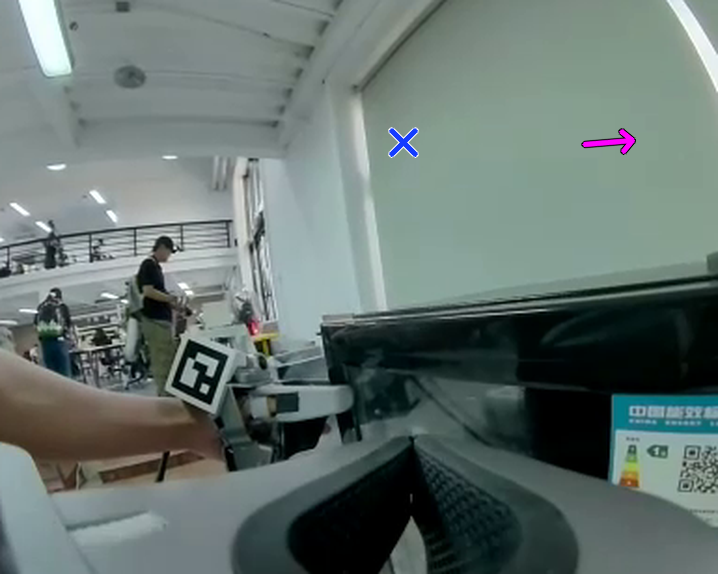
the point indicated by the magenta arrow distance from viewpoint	0.61 m
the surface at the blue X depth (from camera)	1.62 m
